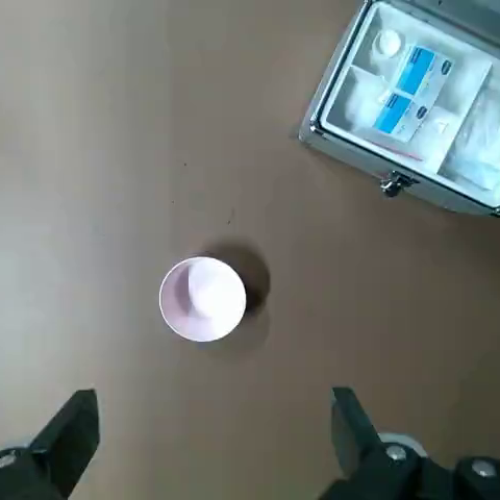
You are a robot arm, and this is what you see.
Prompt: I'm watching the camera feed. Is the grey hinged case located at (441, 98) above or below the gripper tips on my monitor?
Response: above

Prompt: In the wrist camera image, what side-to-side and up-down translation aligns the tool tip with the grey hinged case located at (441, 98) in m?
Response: 0.232 m right / 0.191 m up

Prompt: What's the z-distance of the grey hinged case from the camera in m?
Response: 0.448 m

